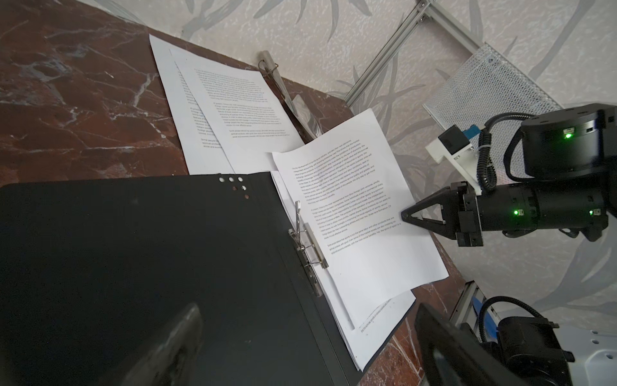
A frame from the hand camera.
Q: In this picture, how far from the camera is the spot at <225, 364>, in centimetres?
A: About 20.5 cm from the camera.
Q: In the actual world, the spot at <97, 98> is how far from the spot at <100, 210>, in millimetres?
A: approx 156 mm
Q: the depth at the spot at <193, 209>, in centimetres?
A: It's roughly 26.8 cm from the lens.
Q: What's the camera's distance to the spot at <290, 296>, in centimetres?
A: Around 28.1 cm.
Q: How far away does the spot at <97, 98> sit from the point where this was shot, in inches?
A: It's roughly 10.8 in from the lens.
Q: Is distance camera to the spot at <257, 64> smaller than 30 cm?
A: No.
